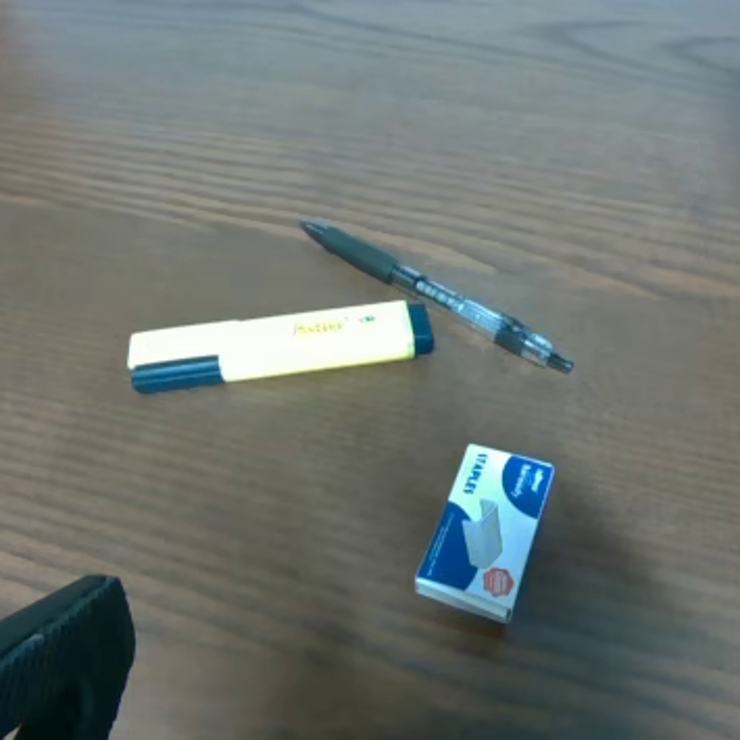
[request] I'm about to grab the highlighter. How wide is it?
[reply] 1 inch
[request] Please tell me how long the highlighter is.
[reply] 5 inches
